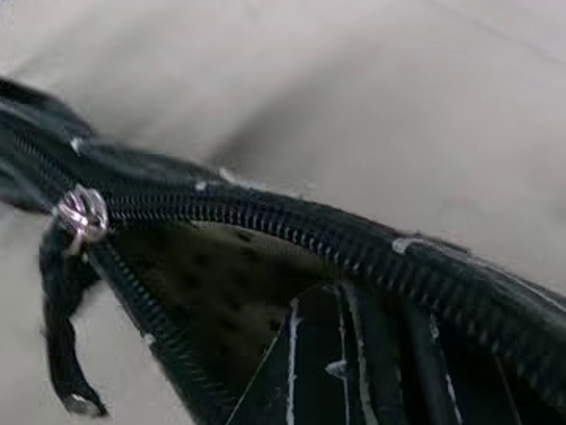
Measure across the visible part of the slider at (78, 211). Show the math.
Physical span ≈ 1.0 cm
Endpoints: (69, 192), (94, 243)
Span in pixels = sqrt((94 - 69)^2 + (243 - 192)^2) = 57 px
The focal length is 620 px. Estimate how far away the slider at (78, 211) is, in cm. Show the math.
Depth = focal length * physical span / span in pixels = 620 * 1.0 / 57 = 10.9 cm
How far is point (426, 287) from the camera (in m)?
0.070
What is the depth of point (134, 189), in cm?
10.7
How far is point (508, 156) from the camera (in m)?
0.246
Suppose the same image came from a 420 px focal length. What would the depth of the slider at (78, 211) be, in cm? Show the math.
Depth = focal length * physical span / span in pixels = 420 * 1.0 / 57 = 7.4 cm
